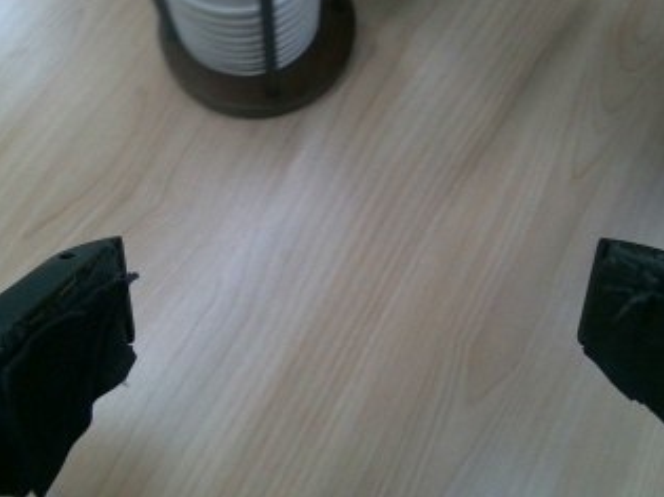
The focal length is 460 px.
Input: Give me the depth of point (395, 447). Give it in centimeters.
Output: about 20.5 cm
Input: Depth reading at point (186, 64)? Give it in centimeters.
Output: about 23.5 cm
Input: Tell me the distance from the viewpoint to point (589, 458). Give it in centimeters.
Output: about 20.9 cm
